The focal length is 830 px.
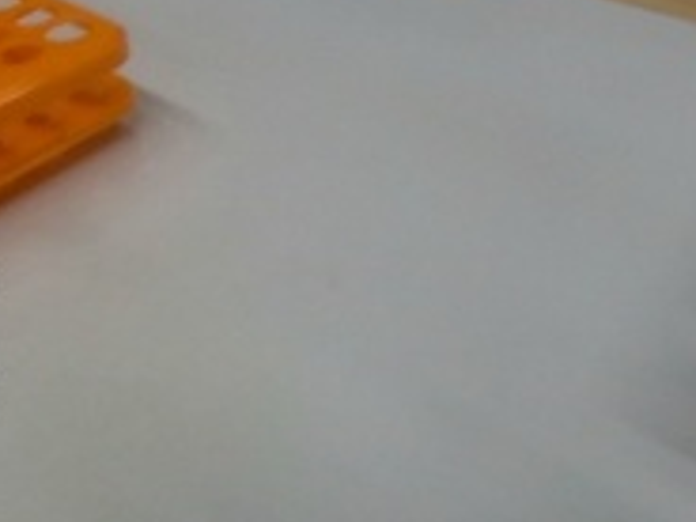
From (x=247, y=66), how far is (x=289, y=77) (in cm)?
2.3

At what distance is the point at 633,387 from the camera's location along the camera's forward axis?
9.60 inches

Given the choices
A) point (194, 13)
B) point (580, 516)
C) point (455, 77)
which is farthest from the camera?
point (194, 13)

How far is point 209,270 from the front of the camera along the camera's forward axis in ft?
0.92

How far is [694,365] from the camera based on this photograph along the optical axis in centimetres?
25.0

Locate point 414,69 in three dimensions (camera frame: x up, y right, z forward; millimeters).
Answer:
(87, 30, 373)

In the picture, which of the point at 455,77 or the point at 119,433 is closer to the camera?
the point at 119,433

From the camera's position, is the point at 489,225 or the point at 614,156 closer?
the point at 489,225

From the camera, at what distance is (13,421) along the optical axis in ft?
0.77

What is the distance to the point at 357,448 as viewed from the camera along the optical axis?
0.23 metres

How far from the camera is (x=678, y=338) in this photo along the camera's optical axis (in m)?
0.26

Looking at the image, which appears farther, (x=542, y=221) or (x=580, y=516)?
(x=542, y=221)

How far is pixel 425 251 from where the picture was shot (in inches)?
11.25

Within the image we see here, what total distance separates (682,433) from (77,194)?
0.730 ft

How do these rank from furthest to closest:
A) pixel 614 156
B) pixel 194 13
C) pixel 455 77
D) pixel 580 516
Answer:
pixel 194 13
pixel 455 77
pixel 614 156
pixel 580 516

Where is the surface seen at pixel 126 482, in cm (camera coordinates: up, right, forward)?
(-5.9, -6.0, 22.1)

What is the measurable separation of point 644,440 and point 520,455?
0.113 feet

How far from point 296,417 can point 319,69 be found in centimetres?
19.2

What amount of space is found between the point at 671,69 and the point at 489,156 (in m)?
0.11

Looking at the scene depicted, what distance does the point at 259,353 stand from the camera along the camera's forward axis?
25.4 centimetres

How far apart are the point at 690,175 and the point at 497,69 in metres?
0.10

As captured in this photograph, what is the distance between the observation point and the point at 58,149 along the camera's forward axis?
1.006 feet

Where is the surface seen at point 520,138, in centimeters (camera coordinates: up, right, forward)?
(5.0, 6.9, 33.4)
